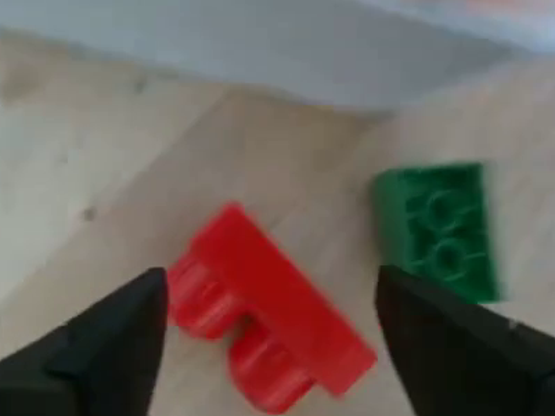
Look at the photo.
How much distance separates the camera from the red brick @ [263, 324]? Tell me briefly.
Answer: The red brick @ [263, 324] has a depth from the camera of 0.133 m.
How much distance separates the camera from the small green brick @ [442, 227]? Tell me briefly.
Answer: The small green brick @ [442, 227] has a depth from the camera of 0.151 m.
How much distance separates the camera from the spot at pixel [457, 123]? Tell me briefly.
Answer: The spot at pixel [457, 123] has a depth from the camera of 0.180 m.
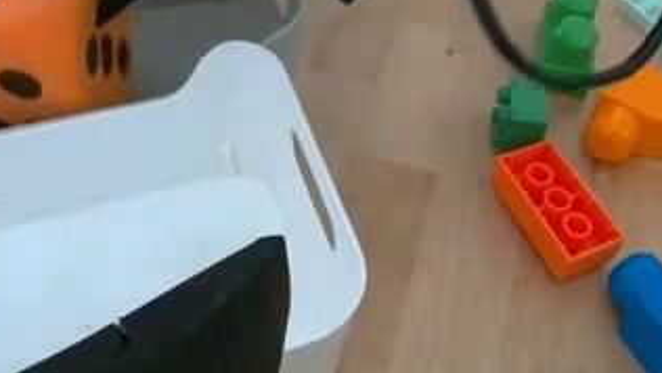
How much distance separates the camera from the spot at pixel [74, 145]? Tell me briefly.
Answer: The spot at pixel [74, 145] has a depth from the camera of 0.290 m.
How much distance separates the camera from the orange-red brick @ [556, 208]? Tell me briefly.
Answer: The orange-red brick @ [556, 208] has a depth from the camera of 0.304 m.
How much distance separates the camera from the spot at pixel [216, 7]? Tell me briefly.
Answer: The spot at pixel [216, 7] has a depth from the camera of 0.414 m.
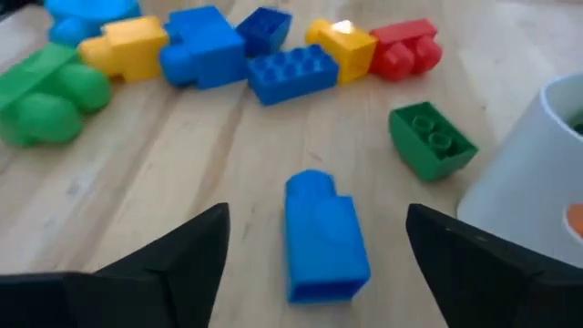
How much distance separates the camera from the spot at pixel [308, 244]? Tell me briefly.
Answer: The spot at pixel [308, 244] has a depth from the camera of 0.123 m.
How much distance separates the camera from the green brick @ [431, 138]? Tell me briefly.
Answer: The green brick @ [431, 138] has a depth from the camera of 0.181 m.
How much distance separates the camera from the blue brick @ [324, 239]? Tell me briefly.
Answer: The blue brick @ [324, 239] has a depth from the camera of 0.124 m.
